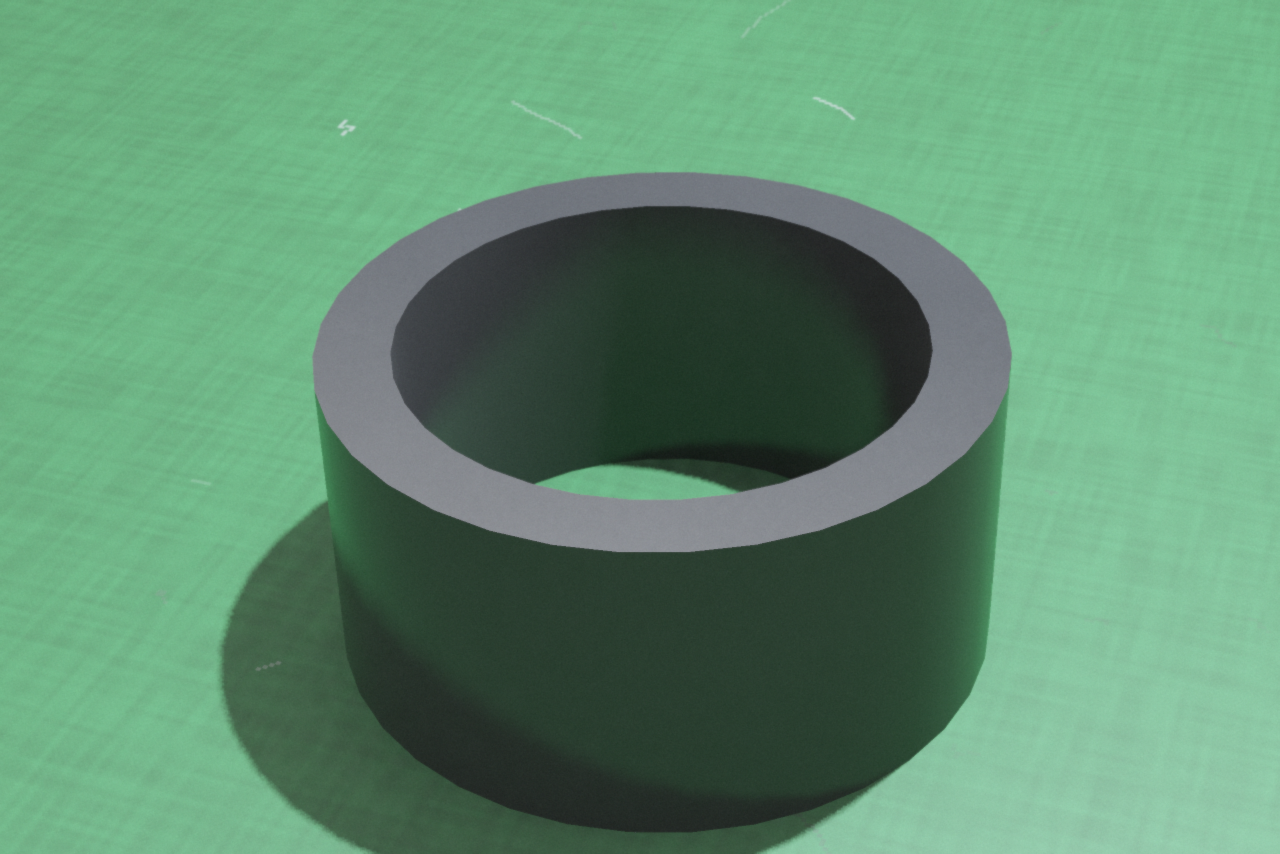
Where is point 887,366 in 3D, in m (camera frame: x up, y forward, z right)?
(0.009, 0.348, 0.037)

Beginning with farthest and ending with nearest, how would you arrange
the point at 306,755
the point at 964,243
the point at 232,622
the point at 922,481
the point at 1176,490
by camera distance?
the point at 964,243
the point at 1176,490
the point at 232,622
the point at 306,755
the point at 922,481

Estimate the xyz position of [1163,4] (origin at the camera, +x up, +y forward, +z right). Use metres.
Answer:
(0.096, 0.525, 0.119)

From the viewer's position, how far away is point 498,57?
510mm

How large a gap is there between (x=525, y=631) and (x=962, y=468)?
2.39 inches

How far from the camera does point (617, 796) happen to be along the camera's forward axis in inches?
12.18

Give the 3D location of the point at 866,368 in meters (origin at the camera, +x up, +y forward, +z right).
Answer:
(0.009, 0.354, 0.035)

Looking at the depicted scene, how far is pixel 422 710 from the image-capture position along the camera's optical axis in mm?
318

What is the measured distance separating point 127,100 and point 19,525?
0.151 metres

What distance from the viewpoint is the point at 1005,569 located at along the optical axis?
1.174 feet

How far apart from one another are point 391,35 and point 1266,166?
0.635 ft

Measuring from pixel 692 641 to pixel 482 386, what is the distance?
8.1cm

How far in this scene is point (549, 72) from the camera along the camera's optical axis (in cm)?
50.3

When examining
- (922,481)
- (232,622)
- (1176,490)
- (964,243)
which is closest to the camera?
(922,481)

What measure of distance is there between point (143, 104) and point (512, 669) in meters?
0.235

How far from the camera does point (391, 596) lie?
311 millimetres

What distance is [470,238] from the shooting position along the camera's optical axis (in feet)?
1.146

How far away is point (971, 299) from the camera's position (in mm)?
332

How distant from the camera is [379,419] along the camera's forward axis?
31.0 cm

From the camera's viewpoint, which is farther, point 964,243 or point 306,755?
point 964,243

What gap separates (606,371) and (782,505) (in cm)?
8.6

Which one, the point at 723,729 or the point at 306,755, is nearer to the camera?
the point at 723,729
